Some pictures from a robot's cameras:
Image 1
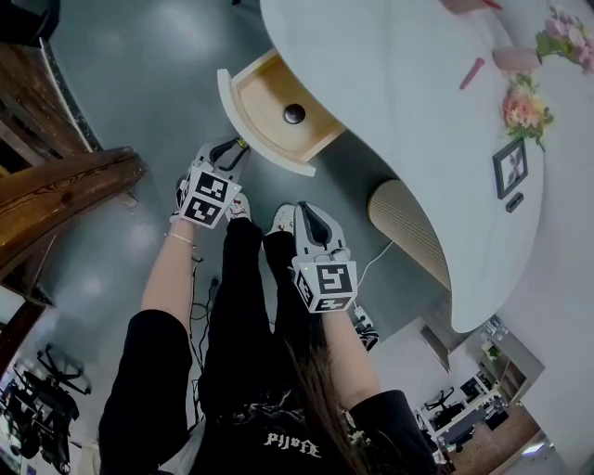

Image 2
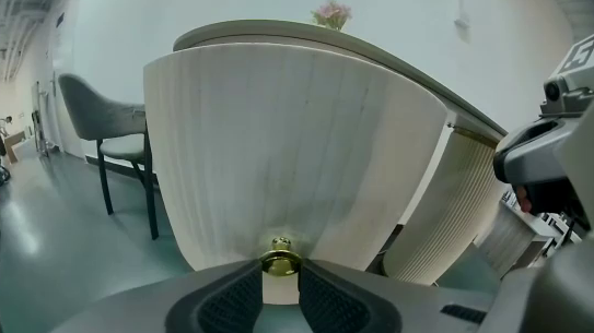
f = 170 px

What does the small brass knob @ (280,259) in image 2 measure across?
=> About 24 millimetres.
